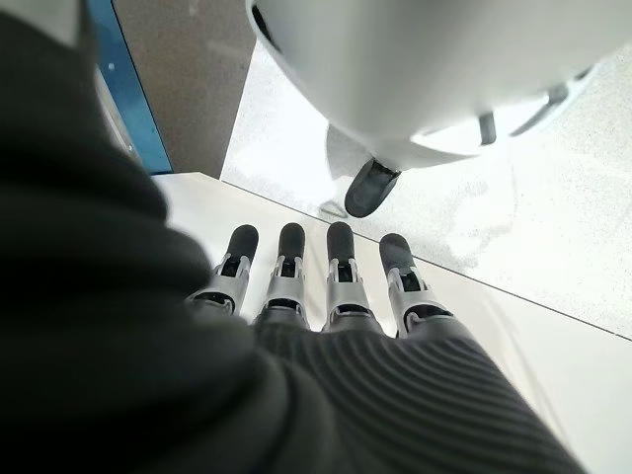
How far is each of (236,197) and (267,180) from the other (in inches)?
3.05

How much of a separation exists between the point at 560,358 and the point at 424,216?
0.266 m

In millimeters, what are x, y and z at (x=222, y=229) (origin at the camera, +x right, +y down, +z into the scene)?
(-98, 15, 416)

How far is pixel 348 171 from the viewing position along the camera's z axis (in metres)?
0.589

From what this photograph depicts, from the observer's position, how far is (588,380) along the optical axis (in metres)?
0.320

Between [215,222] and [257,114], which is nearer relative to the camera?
[215,222]

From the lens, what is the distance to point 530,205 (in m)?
0.511

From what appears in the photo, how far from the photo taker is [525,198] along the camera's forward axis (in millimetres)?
510

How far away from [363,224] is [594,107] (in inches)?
14.50

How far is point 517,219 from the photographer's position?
520mm

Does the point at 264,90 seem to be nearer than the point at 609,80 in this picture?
No

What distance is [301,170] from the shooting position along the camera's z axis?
61.1 cm

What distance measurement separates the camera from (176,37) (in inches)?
25.43

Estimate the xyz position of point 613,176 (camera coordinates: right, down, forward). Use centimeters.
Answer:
(47.5, -6.2, 47.5)

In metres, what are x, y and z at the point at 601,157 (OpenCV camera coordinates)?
(0.454, -0.090, 0.472)

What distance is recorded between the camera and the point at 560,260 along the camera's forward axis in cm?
51.5

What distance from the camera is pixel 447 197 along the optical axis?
0.540 metres

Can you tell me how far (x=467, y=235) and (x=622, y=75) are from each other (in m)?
0.296

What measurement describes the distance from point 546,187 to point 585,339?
22.3 cm

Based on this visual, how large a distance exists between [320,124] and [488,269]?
1.292 ft
